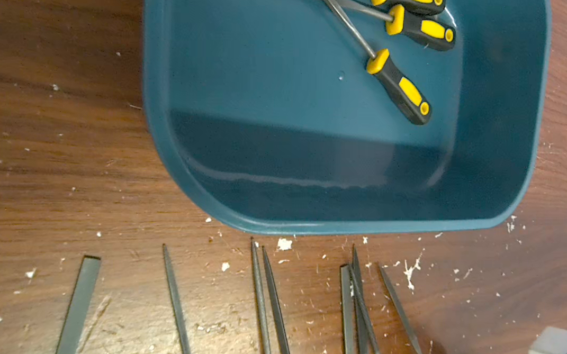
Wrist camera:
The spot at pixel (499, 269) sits 0.353 m from the camera.
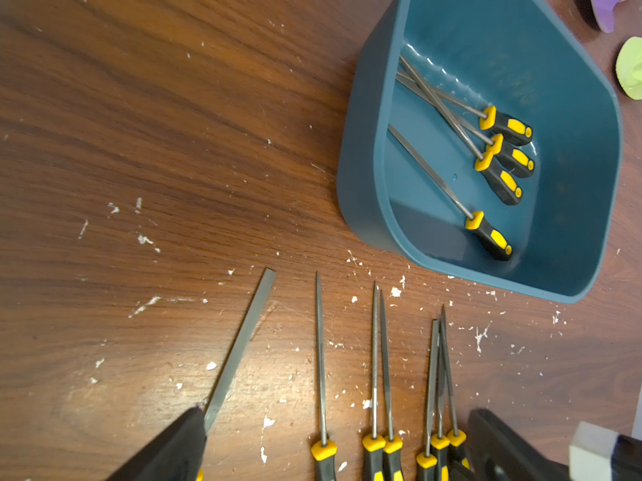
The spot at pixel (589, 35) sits 0.326 m from the camera.
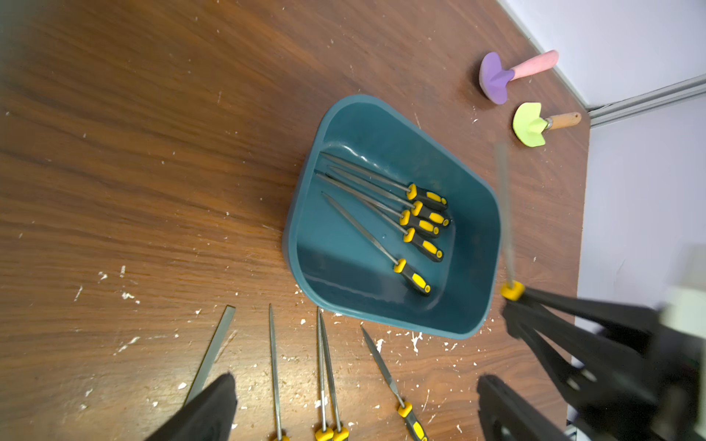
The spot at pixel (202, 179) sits 0.201 m from the camera.
